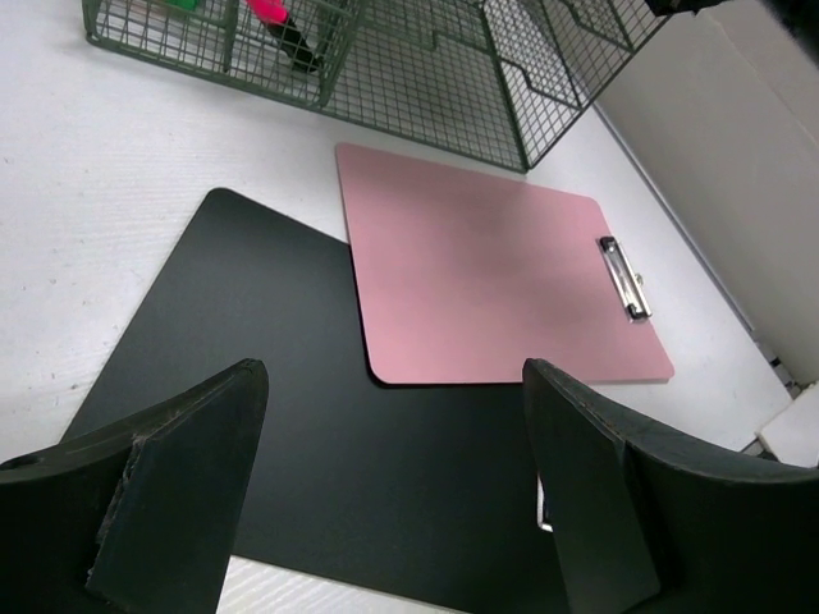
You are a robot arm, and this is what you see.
The metal clip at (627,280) would end up on which side, right or left, if the picture were turned through 180°? left
If the picture stays fixed, which way must the frame move to put the metal clip in the centre, left or right? right
